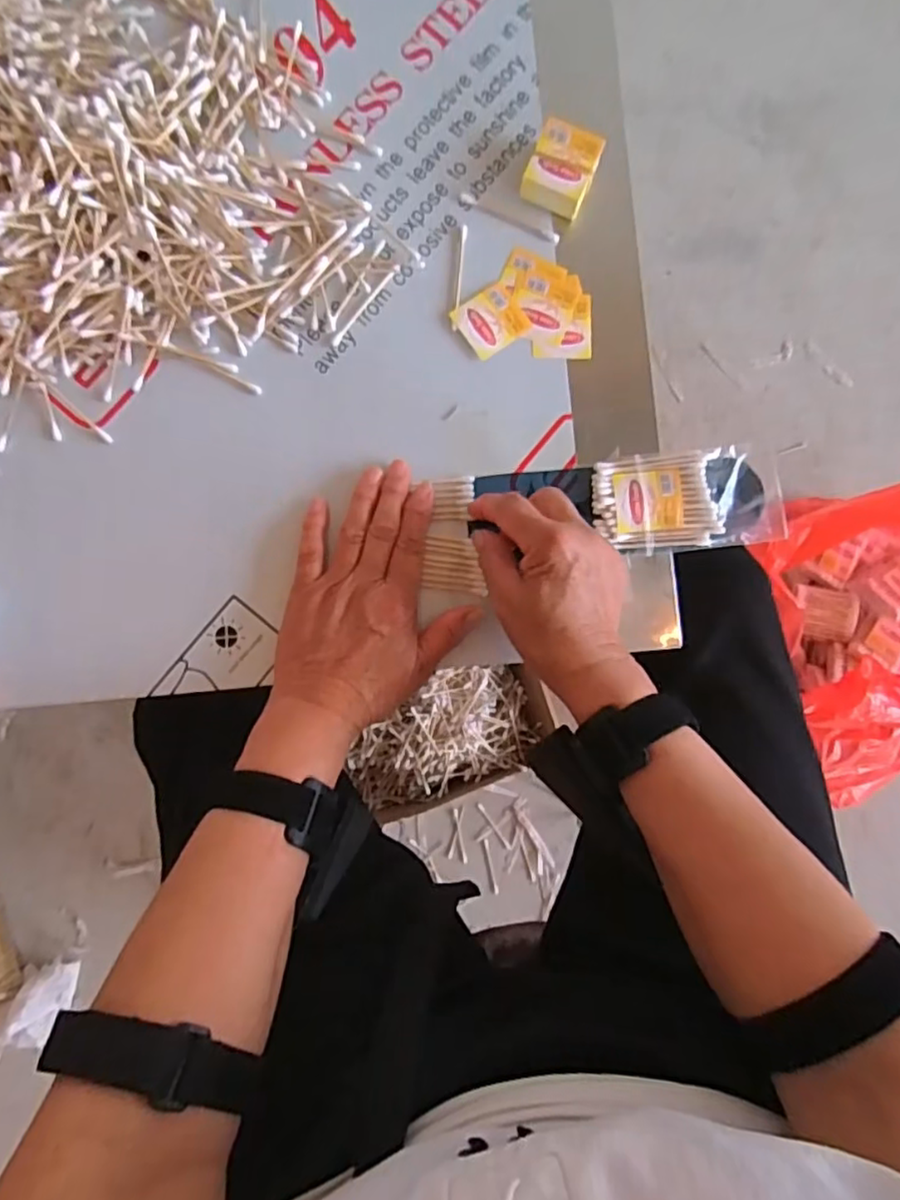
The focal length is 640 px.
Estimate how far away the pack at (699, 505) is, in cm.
42.3
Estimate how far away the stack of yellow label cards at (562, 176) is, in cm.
42.6
